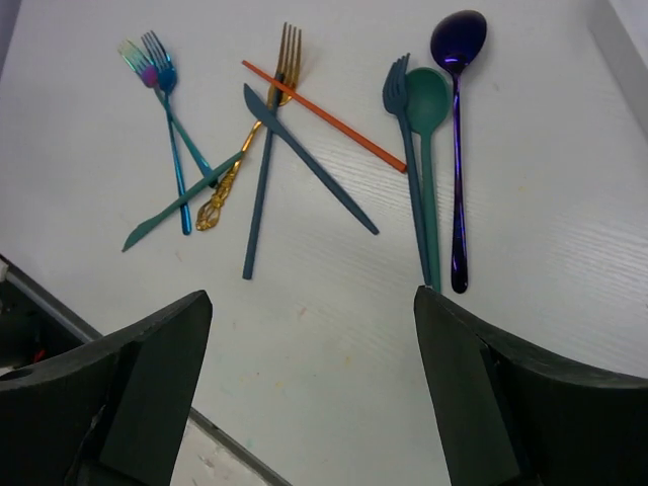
Tell me how far into the scene the spot at pixel (x=321, y=311) sits, measured from the camera. A rough figure will do. -> ~0.32 m
Can you see whether the spot at pixel (x=115, y=446) or the spot at pixel (x=78, y=340) is farther from the camera? -> the spot at pixel (x=78, y=340)
Of the spot at pixel (x=554, y=48) and the spot at pixel (x=244, y=331), is the latter farther from the camera? (Y/N) -> Y
From where this photo was taken, how far away is the spot at pixel (x=319, y=281)? A rough figure will do. -> ~0.33 m
Find the distance between the spot at pixel (x=78, y=340) and the spot at pixel (x=298, y=447). A rough figure will do. -> ~0.29 m
Depth estimate for the spot at pixel (x=298, y=447), please. A rough figure will do. -> ~0.33 m
For the log: distance between the spot at pixel (x=244, y=331) and the spot at pixel (x=319, y=281)? A rough figure will do. -> ~0.09 m
